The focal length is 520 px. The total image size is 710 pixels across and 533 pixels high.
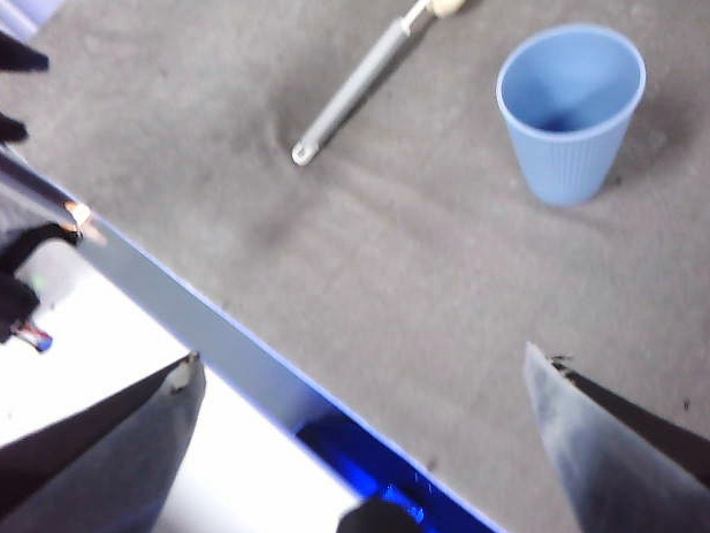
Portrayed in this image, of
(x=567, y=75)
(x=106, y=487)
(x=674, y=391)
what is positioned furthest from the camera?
(x=567, y=75)

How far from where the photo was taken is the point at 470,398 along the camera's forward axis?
14.16 inches

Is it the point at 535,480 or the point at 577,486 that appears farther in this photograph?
the point at 535,480

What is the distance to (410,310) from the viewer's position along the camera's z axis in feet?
1.308

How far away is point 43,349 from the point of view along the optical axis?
0.499 meters

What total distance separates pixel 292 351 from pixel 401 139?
0.208 metres

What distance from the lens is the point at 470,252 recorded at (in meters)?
0.401

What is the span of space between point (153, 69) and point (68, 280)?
26.3 cm

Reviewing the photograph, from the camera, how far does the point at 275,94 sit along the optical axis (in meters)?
0.534

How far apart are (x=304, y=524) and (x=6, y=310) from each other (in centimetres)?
34.6

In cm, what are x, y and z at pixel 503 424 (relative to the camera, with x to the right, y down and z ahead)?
(10.0, 10.6, 34.7)

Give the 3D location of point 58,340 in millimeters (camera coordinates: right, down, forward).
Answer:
(-279, 69, 498)

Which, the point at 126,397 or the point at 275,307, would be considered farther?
the point at 275,307

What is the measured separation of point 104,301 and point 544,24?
47.8 centimetres

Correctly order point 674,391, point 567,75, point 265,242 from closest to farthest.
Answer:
1. point 674,391
2. point 567,75
3. point 265,242

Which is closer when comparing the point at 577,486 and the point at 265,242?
the point at 577,486

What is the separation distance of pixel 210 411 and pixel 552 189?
314mm

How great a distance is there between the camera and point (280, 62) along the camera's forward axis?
55.0 centimetres

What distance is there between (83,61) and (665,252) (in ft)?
2.243

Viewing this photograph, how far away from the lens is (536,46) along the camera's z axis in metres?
0.324

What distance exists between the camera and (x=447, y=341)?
38.0cm

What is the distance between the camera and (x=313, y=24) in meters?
0.556

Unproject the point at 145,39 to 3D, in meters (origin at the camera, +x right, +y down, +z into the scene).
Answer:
(-0.254, -0.276, 0.641)
